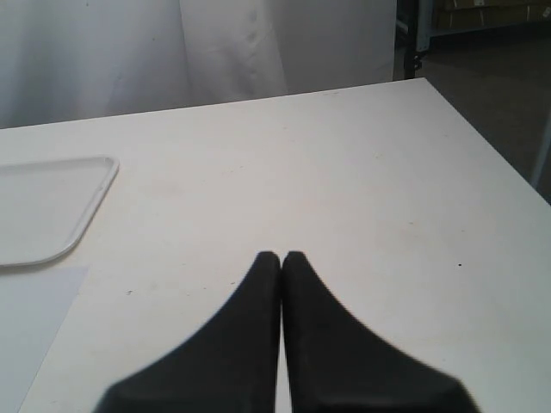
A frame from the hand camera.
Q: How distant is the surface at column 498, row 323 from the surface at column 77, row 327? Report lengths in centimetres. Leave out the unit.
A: 31.5
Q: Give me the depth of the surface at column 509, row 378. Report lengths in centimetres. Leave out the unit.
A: 27.1
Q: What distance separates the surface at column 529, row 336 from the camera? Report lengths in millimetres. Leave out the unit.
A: 294
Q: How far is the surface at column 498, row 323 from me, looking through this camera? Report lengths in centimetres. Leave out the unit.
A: 30.4
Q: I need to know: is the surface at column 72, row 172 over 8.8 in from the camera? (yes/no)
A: Yes
